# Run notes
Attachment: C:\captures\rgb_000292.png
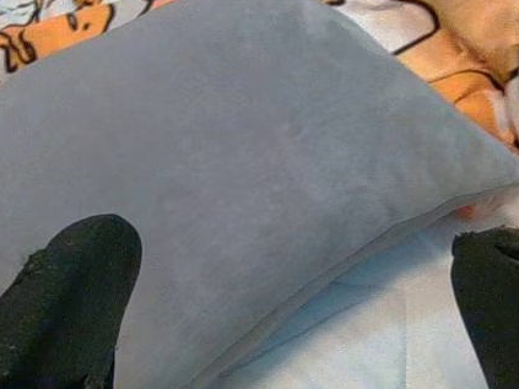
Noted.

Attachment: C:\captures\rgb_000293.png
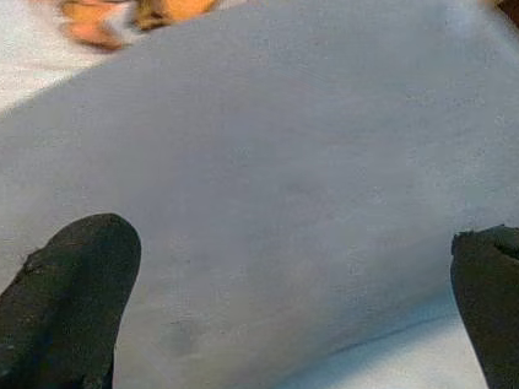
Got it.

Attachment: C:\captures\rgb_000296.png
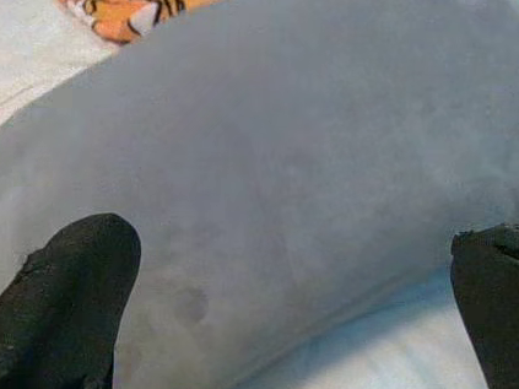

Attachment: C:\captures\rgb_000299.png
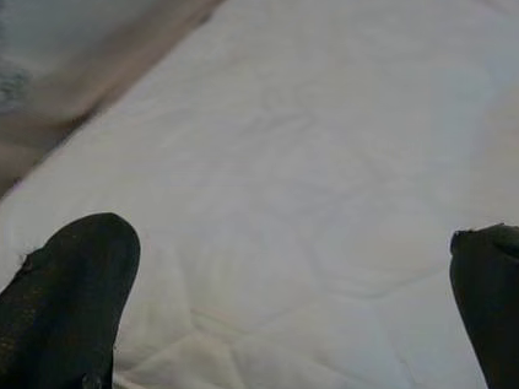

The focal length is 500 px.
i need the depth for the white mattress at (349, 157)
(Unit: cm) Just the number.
46.6
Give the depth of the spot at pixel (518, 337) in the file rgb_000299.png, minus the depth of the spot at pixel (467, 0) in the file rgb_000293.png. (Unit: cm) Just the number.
-20.6
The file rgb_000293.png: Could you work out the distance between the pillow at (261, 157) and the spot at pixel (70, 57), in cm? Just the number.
45.9
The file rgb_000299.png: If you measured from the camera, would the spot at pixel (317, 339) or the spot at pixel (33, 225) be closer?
spot at pixel (317, 339)
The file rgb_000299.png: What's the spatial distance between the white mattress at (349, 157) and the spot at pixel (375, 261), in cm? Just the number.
12.6
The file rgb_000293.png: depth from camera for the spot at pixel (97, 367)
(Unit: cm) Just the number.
8.1
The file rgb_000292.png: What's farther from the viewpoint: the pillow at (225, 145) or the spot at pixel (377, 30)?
spot at pixel (377, 30)
